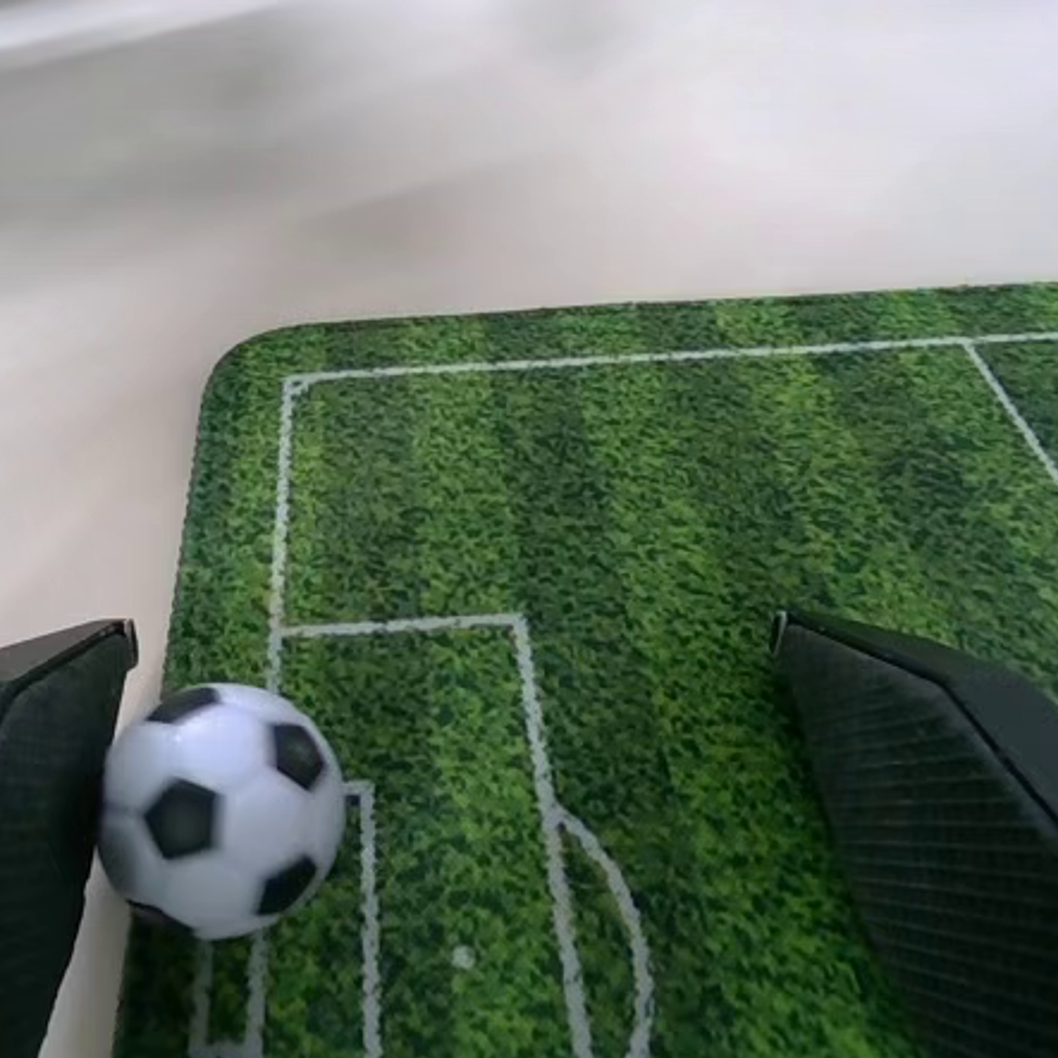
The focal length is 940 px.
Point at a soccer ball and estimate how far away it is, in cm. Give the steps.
Location: (225, 789)
Opposite edges: (222, 686), (222, 937)
Apparent size = 937 - 686 = 251 px
Real size: about 2.3 cm
Depth = focal length * real size / apparent size = 940 * 2.3 / 251 = 8.6 cm
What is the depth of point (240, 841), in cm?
8.3
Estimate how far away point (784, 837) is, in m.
0.096
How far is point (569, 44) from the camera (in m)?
0.224
